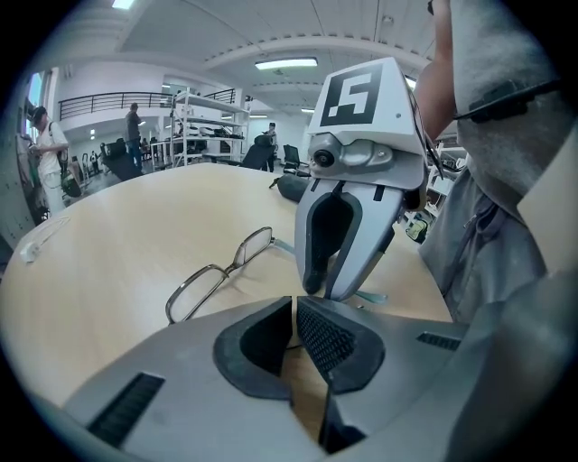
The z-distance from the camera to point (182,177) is 41.8 cm.
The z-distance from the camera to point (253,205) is 28.8 cm.
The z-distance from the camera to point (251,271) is 14.1 cm.
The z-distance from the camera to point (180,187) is 32.7 cm.
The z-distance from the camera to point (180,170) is 51.2 cm.
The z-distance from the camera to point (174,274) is 11.5 cm.
